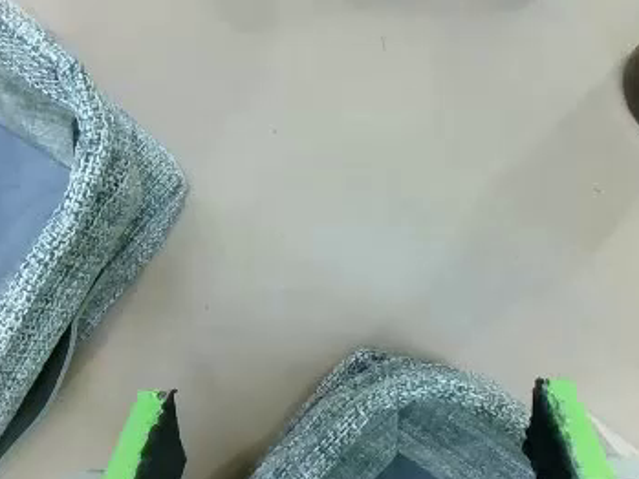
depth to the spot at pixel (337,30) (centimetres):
28.0
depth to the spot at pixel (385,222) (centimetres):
27.3
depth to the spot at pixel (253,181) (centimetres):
26.8
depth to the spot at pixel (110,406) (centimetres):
25.1
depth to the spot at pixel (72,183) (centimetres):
15.3
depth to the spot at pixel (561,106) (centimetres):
28.9
